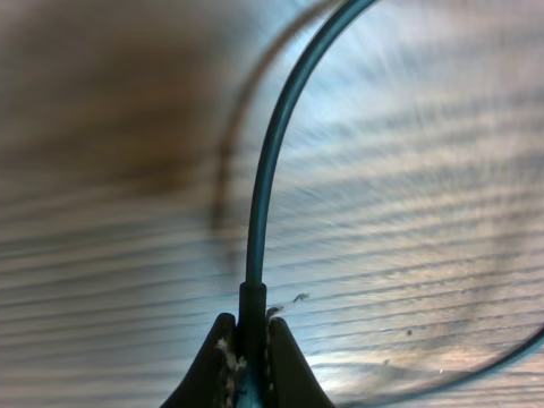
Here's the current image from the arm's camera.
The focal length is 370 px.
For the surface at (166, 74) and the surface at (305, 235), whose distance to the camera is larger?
surface at (305, 235)
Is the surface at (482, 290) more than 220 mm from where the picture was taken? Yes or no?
no
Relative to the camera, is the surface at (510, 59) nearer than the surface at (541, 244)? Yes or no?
yes
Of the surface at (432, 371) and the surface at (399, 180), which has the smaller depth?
surface at (399, 180)
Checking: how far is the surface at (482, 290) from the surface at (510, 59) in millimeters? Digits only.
81
